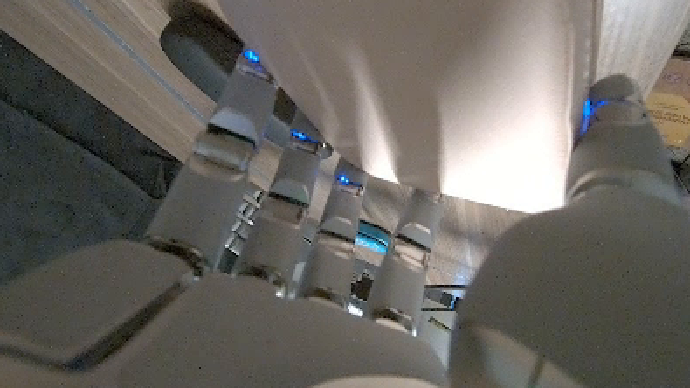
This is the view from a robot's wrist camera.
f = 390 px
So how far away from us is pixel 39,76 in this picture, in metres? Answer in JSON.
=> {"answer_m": 0.69}
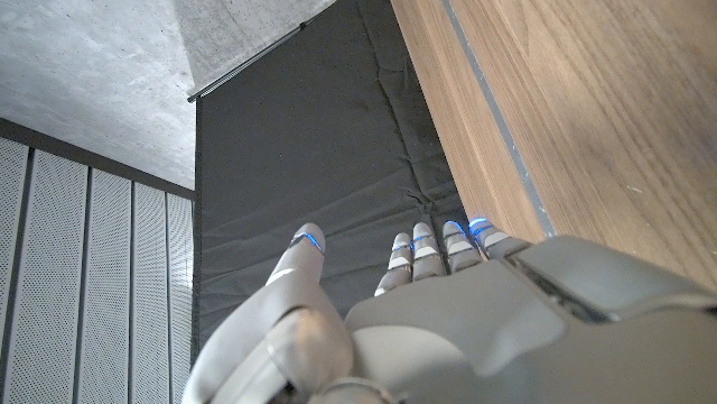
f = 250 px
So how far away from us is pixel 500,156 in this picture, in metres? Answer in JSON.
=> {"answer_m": 0.29}
